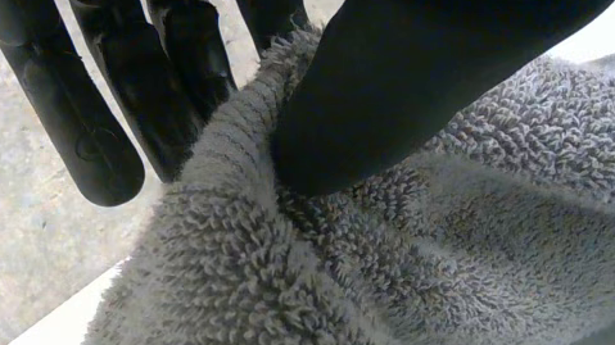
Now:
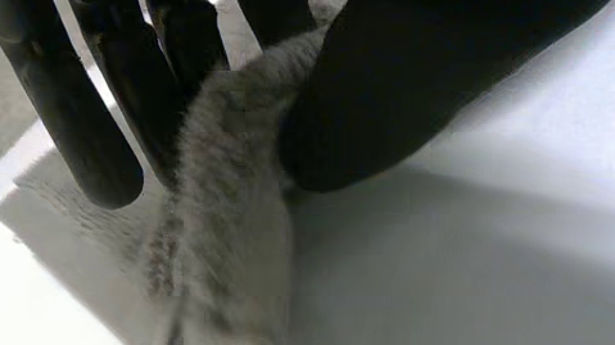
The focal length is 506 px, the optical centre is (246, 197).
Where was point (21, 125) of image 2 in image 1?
[88, 276]
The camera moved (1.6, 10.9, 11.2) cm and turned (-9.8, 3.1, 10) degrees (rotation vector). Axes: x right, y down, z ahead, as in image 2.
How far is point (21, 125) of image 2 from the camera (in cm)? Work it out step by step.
In image 1: (88, 276)
Lens distortion: small
Corrected for the turn = (88, 276) rotated by (9.8, -3.1, -10) degrees = (69, 218)
Shift in y = 218 − 125 = 93 px
Pixels from centre = 218 − 197 = 21 px
Depth = (focal length × move down − pixels from centre × move ahead) ÷ shift = (506 × 10.9 − 21 × 11.2) ÷ 93 = (5515.4 − 235.2) ÷ 93 = 5280.2 ÷ 93 = 56.8 cm
